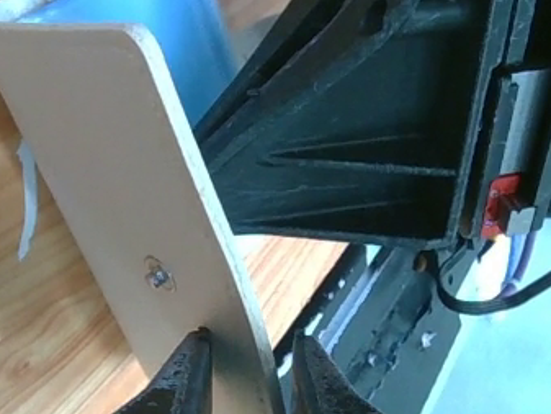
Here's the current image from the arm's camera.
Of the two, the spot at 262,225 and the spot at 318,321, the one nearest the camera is the spot at 262,225.
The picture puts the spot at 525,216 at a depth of 18.3 cm.
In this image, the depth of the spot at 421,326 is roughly 37.4 cm.
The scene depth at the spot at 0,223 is 16.9 cm.
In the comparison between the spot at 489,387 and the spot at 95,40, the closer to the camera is the spot at 95,40.
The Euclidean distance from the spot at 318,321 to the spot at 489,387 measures 24.6 cm.
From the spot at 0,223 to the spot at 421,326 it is 25.7 cm.
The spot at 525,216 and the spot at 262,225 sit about 6.8 cm from each other.
